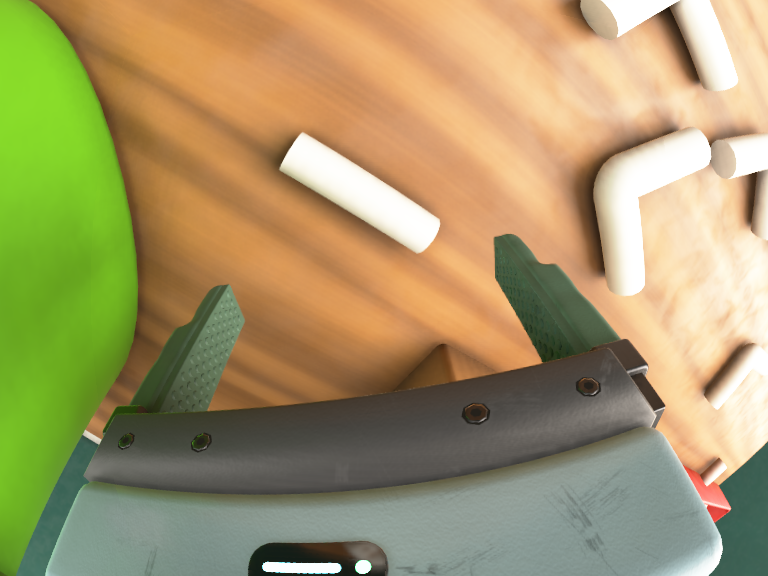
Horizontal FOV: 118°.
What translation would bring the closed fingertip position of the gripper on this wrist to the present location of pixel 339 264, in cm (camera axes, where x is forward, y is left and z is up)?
(8.2, 1.9, 1.2)

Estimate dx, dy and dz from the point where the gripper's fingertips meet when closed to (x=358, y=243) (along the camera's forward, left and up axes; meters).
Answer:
(0.075, 0.006, 0.024)

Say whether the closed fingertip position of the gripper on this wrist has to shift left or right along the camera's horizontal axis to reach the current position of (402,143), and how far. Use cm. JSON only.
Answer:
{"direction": "right", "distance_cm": 2.0}

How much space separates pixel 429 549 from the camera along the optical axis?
0.127 ft

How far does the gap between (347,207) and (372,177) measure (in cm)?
2.1

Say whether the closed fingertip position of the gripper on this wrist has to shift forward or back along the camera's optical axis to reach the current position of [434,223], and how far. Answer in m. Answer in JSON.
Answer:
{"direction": "forward", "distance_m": 0.051}

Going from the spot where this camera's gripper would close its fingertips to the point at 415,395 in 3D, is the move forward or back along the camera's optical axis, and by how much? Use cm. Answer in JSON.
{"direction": "back", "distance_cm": 8.8}

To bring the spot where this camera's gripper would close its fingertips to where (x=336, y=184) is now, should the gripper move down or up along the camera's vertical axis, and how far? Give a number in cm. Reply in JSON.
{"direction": "up", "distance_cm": 5.0}

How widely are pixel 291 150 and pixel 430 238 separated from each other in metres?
0.09

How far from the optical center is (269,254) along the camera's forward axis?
0.23 metres

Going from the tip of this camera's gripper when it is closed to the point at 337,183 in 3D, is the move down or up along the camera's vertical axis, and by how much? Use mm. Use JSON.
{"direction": "up", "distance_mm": 50}

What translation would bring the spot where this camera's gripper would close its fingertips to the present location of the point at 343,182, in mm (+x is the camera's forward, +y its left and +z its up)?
(32, 11, 51)

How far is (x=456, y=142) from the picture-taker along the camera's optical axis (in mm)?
198

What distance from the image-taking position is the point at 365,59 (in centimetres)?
17.3

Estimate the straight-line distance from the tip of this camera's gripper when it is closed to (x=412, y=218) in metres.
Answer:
0.06

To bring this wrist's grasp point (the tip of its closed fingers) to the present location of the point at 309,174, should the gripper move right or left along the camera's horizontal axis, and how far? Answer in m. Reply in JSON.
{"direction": "left", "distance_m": 0.028}

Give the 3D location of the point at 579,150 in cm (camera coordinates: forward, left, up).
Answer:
(20.0, -12.2, 8.5)

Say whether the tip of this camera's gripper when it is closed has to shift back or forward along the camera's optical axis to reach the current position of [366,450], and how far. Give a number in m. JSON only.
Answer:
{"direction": "back", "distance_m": 0.097}

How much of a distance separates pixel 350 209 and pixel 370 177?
0.02 meters

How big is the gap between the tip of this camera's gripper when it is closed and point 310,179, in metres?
0.07
